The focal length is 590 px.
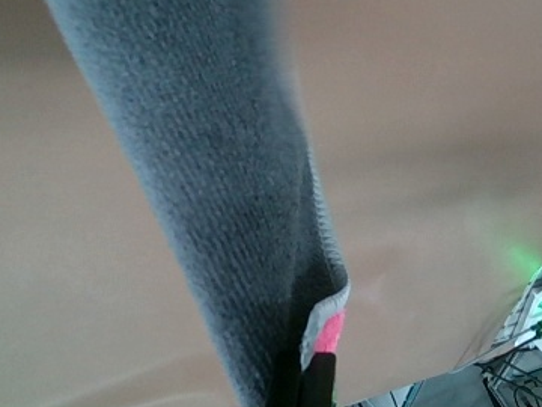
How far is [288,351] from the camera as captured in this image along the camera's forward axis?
0.17 m

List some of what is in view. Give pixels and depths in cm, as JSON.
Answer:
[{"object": "cloth", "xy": [185, 97], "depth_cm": 16.6}]

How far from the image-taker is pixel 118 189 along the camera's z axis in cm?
52.6

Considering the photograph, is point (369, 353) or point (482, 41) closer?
point (482, 41)

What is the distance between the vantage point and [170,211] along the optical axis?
17.0 centimetres

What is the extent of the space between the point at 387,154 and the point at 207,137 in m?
0.48

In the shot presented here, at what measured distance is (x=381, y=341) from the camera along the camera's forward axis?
918mm

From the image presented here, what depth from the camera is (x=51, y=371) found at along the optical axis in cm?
66.8

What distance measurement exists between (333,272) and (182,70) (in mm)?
75

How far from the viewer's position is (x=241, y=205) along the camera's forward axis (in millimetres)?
170

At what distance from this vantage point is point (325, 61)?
0.51 metres

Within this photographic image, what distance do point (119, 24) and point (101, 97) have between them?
2.1cm

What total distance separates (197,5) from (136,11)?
0.02 meters

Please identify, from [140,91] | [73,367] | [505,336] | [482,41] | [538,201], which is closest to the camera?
[140,91]

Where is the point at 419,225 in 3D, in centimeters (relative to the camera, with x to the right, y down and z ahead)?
(19.0, 2.8, 73.6)

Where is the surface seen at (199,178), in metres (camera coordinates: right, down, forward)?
(-0.020, -0.007, 0.168)

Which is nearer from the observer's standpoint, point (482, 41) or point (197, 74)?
point (197, 74)

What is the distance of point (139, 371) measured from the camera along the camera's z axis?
730 millimetres
